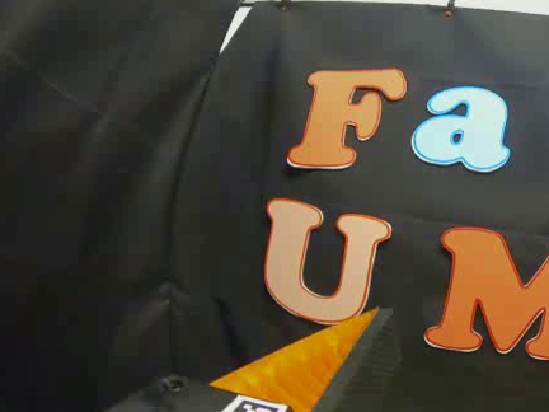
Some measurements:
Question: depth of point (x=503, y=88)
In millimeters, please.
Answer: 714 millimeters

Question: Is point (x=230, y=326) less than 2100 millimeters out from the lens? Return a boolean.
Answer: True

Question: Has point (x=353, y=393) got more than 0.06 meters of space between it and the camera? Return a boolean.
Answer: True

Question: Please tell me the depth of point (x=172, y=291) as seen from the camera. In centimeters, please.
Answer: 102.1 centimeters

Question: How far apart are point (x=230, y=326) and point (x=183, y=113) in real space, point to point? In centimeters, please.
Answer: 59.2 centimeters

